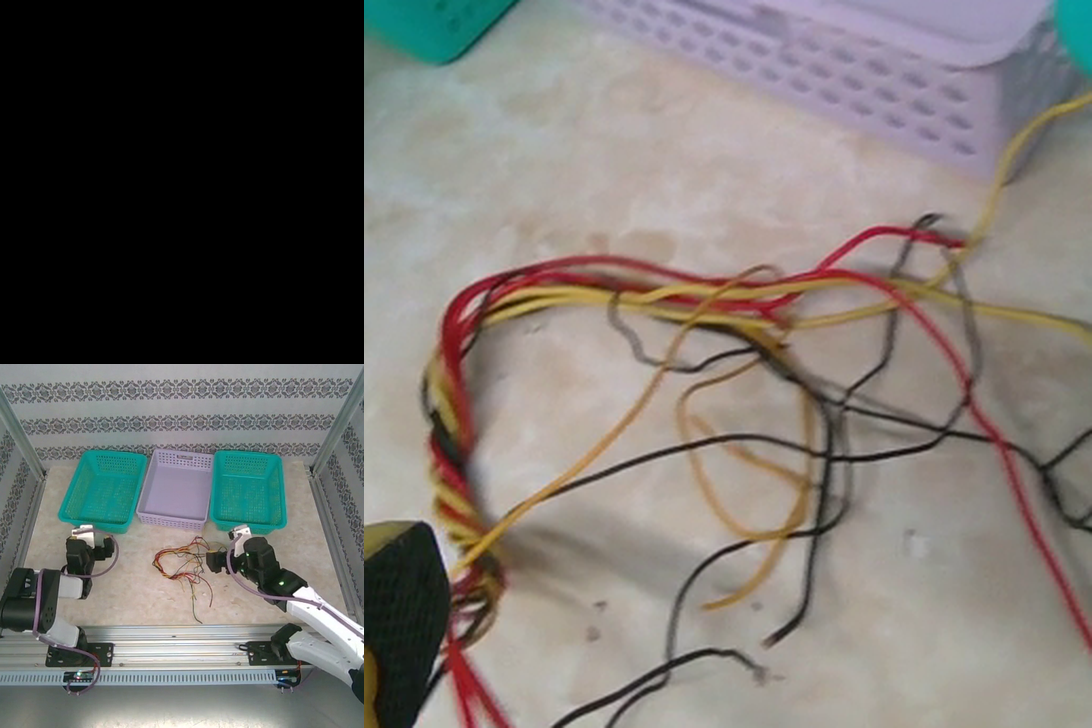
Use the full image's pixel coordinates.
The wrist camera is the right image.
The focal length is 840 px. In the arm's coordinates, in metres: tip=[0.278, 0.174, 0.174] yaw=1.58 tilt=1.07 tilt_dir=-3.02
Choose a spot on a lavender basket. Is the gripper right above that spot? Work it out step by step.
Lavender basket: pixel (807, 49)
Spot straight below the gripper: (969, 710)
Error right in the picture ~ -0.032 m
Error up in the picture ~ 0.193 m
Picture right, in the arm's axes = (cos(yaw), sin(yaw)) = (cos(1.58), sin(1.58)) = (-0.009, 1.000)
Picture up, in the arm's axes = (-sin(yaw), cos(yaw)) = (-1.000, -0.009)
Move = error right * picture right + error up * picture up = -0.032 * (-0.009, 1.000) + 0.193 * (-1.000, -0.009) = (-0.193, -0.034) m
Goal = tip + move = (0.278, 0.174) + (-0.193, -0.034) = (0.085, 0.140) m
Distance to move = sqrt((-0.193)**2 + (-0.034)**2) = 0.196 m
Lined up (within 0.02 m)? 0.196 >= 0.02, so no
